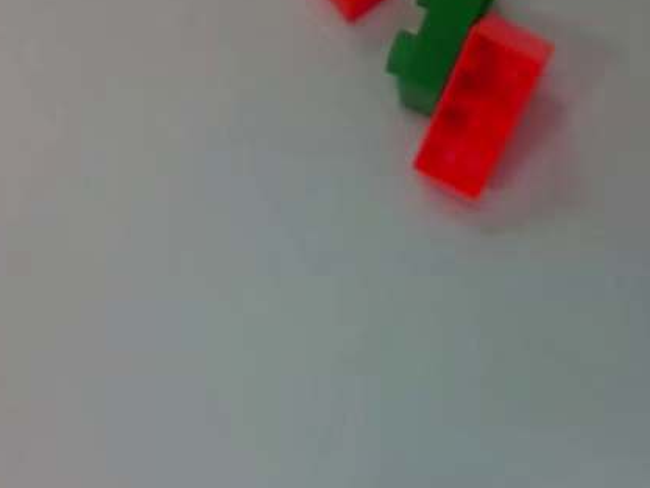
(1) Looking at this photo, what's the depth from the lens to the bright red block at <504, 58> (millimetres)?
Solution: 192 mm
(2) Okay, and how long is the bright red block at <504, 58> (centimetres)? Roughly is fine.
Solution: 3 cm
